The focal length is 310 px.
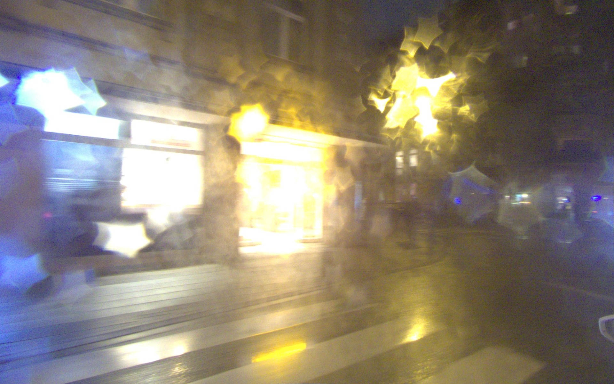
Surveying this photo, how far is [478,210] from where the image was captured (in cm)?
2823

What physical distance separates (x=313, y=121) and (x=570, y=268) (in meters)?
7.13

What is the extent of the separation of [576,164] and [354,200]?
23.5 meters

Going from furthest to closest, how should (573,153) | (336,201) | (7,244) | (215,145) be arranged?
(573,153)
(336,201)
(215,145)
(7,244)

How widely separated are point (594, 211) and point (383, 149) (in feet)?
83.5

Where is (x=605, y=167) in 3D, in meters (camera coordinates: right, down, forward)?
(25.17, -2.20, 26.78)

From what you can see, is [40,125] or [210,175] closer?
[40,125]

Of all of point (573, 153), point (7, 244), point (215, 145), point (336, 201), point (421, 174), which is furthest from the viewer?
point (421, 174)

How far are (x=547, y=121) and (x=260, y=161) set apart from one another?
83.0 feet

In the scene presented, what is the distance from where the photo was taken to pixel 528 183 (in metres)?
24.7

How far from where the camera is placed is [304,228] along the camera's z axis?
9660 millimetres

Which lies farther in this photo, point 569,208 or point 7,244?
point 569,208

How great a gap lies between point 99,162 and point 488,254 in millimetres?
9731

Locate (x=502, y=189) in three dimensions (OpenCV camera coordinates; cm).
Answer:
(1631, -42, 2659)

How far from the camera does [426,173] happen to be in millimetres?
32826

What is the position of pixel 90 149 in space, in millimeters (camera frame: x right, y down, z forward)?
(-4202, -829, 6043)

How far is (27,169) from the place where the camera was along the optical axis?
18.1ft

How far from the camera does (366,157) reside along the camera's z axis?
12.4m

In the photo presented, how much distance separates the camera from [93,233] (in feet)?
19.9

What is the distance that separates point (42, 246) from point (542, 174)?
97.0 ft

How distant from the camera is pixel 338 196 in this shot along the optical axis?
9.62m

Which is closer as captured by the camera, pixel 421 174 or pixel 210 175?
pixel 210 175

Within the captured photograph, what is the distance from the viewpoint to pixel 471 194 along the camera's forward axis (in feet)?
94.7
